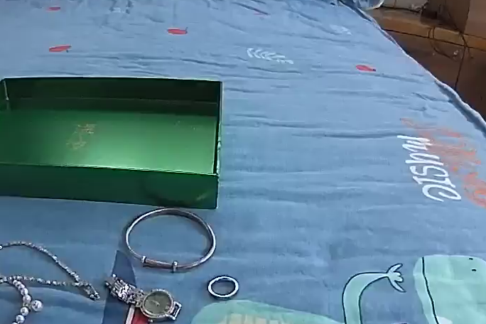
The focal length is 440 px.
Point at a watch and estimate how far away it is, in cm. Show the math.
Pixel: (158, 306)
Endpoints: (109, 290), (179, 311)
Span in the image = sqrt((179 - 109)**2 + (311 - 290)**2) = 73 px
True span ~ 5.1 cm
Distance from the camera = focal length * true span / span in the image = 440 * 5.1 / 73 = 30.7 cm
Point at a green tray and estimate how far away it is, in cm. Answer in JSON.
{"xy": [102, 139], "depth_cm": 46.9}
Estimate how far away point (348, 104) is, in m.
0.58
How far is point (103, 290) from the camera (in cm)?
29.9
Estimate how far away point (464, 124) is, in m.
0.57
